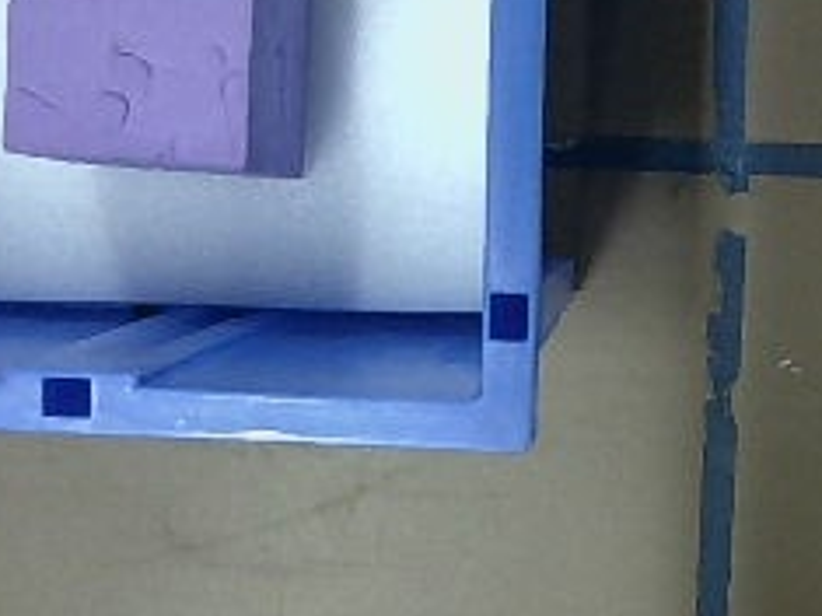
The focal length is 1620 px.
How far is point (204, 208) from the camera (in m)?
0.449
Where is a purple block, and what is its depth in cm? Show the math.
Location: (159, 33)
Endpoints: (9, 37), (306, 49)
Apparent size = √((306 − 9)² + (49 − 37)²) = 297 px
Actual size ≈ 7.5 cm
Distance from the camera = focal length × actual size / apparent size = 1620 × 7.5 / 297 = 40.9 cm
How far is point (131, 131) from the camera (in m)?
0.387
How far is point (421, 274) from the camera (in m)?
0.450
